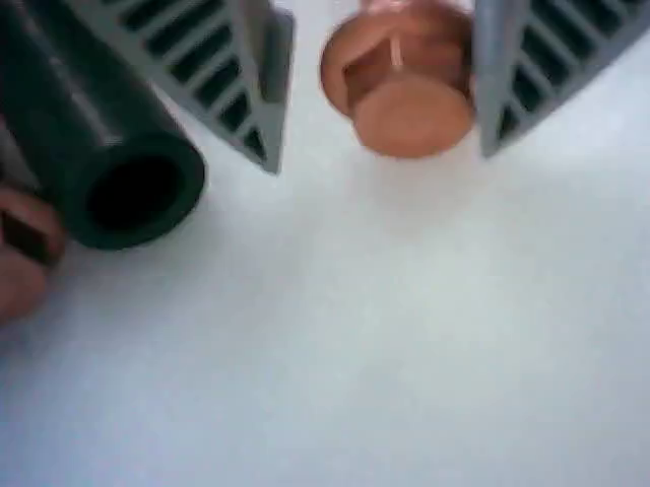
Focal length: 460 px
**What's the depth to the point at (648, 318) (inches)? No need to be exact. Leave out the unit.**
6

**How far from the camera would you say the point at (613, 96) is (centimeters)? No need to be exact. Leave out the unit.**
12

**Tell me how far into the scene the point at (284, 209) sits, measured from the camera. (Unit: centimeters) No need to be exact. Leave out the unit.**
13

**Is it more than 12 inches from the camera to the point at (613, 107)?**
Nope

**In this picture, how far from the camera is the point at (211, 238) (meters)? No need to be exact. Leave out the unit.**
0.13

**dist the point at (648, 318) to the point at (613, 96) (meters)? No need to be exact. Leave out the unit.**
0.08

